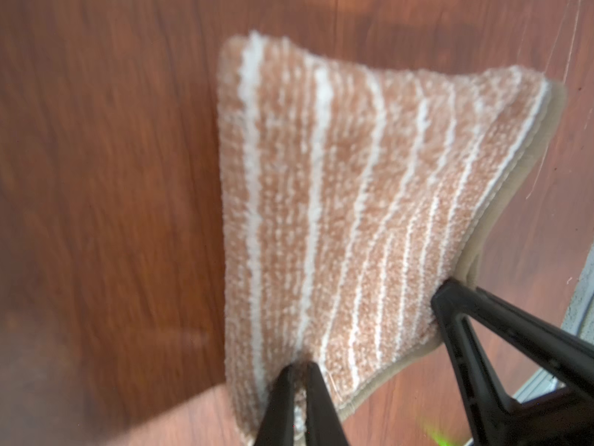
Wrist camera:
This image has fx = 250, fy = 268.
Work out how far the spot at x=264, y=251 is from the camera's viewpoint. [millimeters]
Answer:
77 mm
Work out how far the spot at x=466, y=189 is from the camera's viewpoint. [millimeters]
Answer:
99 mm
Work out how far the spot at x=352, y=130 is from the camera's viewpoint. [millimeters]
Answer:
66 mm
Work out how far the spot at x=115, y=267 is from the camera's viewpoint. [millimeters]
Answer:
70 mm
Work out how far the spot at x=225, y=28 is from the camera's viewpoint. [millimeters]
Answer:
69 mm
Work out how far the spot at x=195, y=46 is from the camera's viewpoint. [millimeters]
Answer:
67 mm
